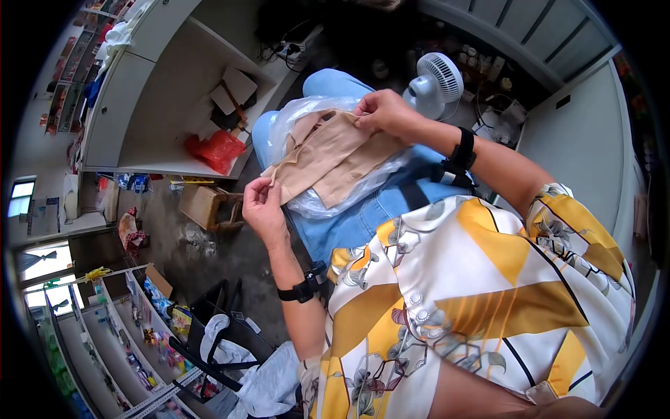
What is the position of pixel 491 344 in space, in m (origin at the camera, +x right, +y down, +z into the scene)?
(0.121, 0.102, 0.114)

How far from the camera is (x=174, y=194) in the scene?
1.552 m

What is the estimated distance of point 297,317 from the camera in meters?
0.353

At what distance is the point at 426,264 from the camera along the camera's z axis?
0.742 feet

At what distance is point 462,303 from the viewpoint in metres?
0.174

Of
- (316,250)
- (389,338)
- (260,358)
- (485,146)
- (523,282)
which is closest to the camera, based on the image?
(523,282)

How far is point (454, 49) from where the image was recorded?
2.709 ft

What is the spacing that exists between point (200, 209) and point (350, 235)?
943 millimetres

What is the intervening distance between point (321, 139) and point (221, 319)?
100.4 cm

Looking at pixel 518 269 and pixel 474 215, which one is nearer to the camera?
pixel 518 269

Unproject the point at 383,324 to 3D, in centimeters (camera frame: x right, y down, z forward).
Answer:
(5.1, 12.1, 21.4)

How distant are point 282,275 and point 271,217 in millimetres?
100

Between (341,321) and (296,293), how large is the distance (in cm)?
14.1

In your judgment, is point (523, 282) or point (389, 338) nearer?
point (523, 282)

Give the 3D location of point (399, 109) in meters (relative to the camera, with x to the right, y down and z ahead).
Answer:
(0.094, -0.159, 0.288)

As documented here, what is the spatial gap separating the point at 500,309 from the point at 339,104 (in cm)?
36.8

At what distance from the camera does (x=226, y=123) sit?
108.1 centimetres

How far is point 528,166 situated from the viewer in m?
0.213

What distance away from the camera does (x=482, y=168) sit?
0.845 ft

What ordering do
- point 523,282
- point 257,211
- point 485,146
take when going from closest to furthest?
1. point 523,282
2. point 485,146
3. point 257,211

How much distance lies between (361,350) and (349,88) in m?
0.453

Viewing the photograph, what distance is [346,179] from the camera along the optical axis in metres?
0.403

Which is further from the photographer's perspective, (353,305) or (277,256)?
(277,256)
